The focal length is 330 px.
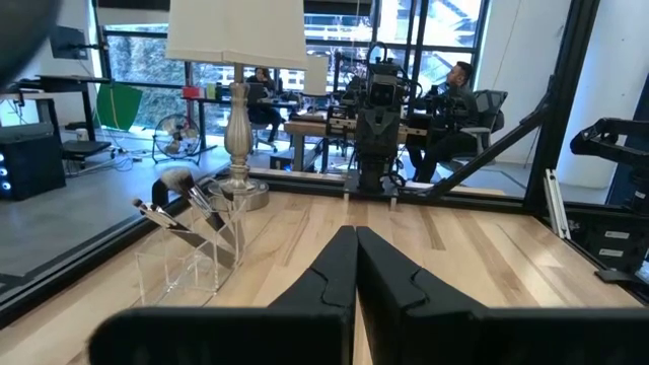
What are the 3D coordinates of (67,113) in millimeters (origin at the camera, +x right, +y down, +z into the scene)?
(-3014, -844, 3777)

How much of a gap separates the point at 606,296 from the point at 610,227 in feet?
1.172

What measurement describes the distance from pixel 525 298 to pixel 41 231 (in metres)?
2.961

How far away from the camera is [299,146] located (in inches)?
84.94

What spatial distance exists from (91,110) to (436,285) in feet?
16.219

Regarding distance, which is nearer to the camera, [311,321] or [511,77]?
[311,321]

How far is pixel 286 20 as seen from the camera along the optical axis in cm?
55.3

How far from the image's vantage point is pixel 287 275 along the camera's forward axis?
45.4 cm

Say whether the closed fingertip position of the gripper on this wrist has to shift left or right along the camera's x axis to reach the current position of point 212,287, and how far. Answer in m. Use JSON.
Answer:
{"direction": "left", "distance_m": 0.156}

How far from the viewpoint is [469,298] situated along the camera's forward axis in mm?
62

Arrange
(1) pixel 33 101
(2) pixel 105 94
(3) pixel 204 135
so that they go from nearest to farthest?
(1) pixel 33 101
(2) pixel 105 94
(3) pixel 204 135

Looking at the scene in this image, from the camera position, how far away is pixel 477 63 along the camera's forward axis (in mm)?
3668

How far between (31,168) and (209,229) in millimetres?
3445

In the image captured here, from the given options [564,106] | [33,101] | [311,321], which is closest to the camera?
[311,321]

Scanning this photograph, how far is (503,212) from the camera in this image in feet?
2.435

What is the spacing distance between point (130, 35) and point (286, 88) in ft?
6.906

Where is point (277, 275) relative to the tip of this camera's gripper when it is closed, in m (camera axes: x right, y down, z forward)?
(-0.078, 0.104, 0.343)

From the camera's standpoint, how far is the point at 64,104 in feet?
12.276

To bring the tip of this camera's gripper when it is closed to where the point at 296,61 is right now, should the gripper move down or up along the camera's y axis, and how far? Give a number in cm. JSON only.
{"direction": "up", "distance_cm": 24.0}

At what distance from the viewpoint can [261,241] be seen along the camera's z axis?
545 mm

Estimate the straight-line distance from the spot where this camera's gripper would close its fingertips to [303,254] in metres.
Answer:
0.415

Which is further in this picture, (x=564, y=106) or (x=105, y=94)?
(x=105, y=94)

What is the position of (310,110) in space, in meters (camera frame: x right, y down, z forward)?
(-0.122, -0.582, 2.529)

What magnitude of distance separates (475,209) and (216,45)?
2.053 ft

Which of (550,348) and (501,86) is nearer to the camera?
(550,348)

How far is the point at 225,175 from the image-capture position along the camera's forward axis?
2.633 ft

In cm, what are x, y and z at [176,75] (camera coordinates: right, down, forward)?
(-201.1, -148.0, 438.7)
